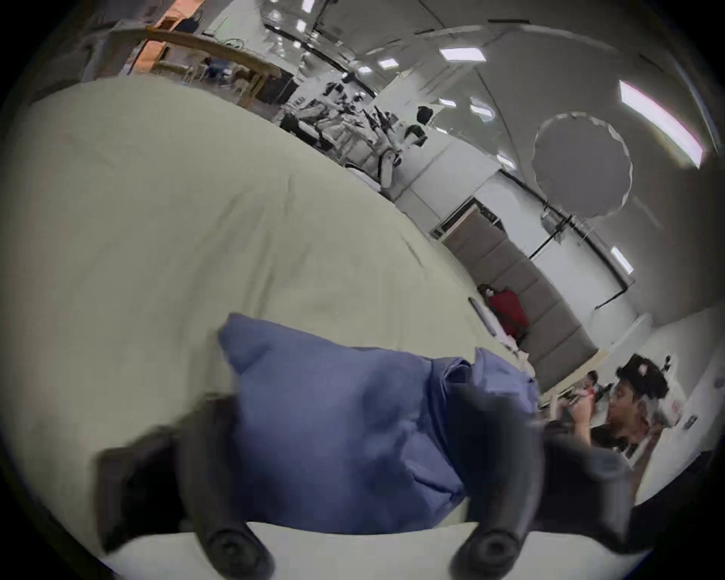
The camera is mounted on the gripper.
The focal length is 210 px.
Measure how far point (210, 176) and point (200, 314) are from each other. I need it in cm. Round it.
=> 18
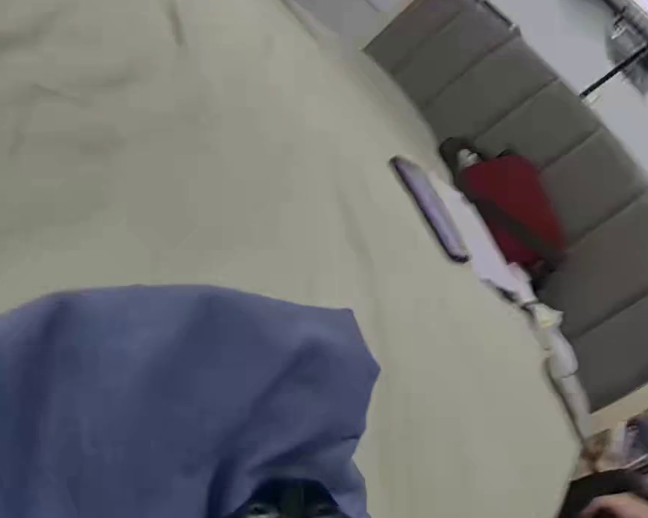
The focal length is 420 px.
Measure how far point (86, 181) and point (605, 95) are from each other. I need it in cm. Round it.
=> 780
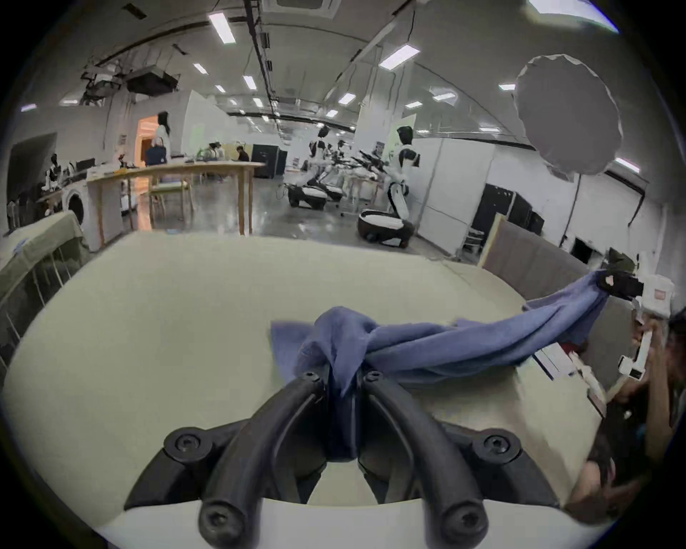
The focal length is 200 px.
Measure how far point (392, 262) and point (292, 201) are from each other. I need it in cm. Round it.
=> 296
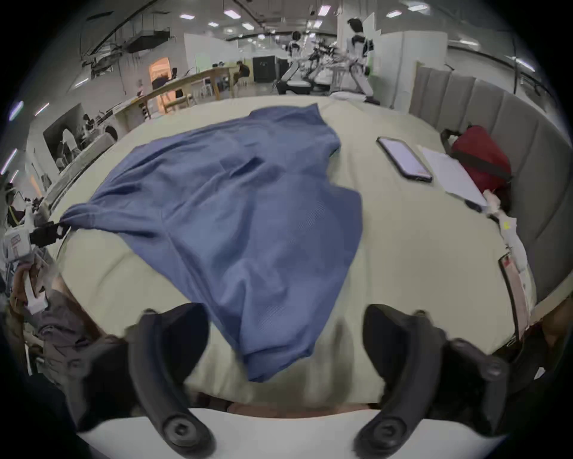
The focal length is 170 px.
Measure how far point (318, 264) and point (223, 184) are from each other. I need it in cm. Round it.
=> 17
